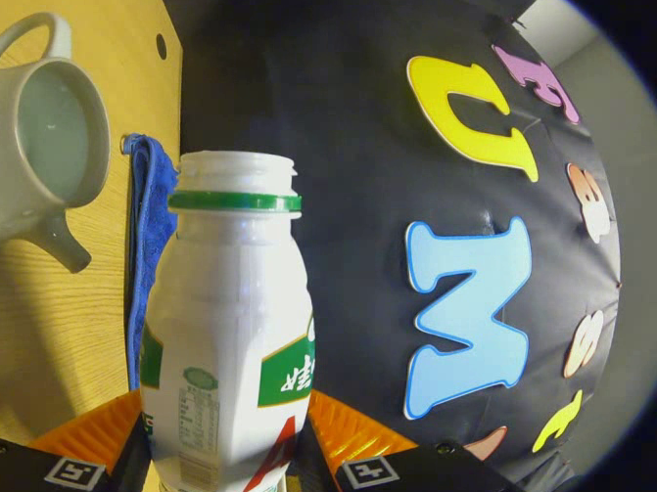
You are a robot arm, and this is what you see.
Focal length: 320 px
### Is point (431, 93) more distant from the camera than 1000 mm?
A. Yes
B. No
B. No

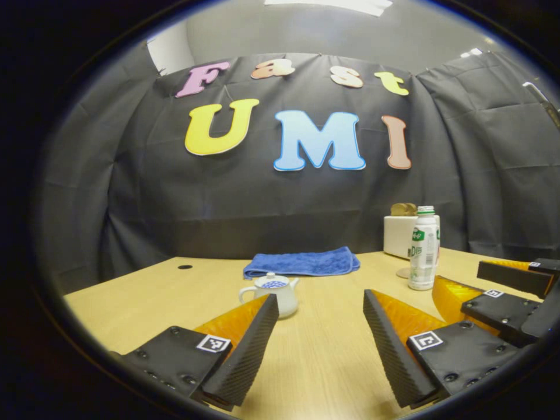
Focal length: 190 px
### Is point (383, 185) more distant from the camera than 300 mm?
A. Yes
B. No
A. Yes

